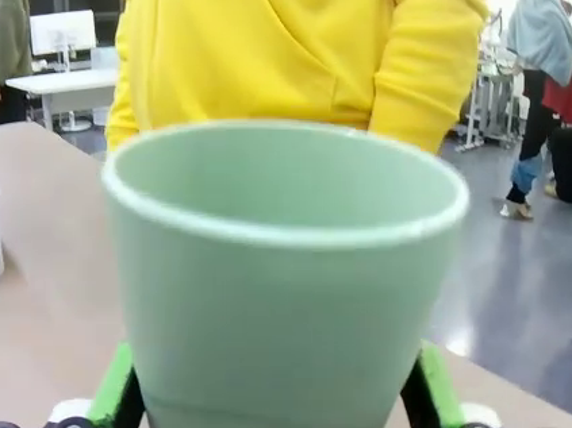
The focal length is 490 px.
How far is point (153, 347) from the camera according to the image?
0.087 metres

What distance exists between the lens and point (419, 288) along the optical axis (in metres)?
0.081

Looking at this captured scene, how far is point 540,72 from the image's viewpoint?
246.5cm

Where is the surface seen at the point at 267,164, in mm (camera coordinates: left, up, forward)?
(5, 14, 133)

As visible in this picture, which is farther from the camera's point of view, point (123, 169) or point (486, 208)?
point (486, 208)

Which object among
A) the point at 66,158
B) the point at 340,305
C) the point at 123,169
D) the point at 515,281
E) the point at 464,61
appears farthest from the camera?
the point at 515,281

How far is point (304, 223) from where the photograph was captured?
0.138 m

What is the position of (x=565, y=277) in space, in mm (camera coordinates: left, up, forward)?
(-1333, -303, 2036)

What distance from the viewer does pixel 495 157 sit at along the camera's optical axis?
391.1 cm

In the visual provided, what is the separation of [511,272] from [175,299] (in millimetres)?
2298

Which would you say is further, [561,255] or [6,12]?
[561,255]

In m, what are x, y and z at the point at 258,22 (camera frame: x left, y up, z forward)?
(0.024, 0.186, 0.447)

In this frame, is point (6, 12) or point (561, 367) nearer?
point (561, 367)

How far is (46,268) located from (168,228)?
0.366 m

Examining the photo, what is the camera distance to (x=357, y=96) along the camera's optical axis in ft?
1.491

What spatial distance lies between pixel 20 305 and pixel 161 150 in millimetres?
286

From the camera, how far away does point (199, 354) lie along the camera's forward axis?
3.17 inches

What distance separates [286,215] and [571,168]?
3.304 meters

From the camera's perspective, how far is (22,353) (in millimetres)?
278

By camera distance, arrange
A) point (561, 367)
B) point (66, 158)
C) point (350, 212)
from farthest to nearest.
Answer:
1. point (561, 367)
2. point (66, 158)
3. point (350, 212)

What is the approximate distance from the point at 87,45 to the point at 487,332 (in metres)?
4.745

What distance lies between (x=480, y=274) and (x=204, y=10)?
76.98 inches

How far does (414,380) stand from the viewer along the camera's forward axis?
4.82 inches
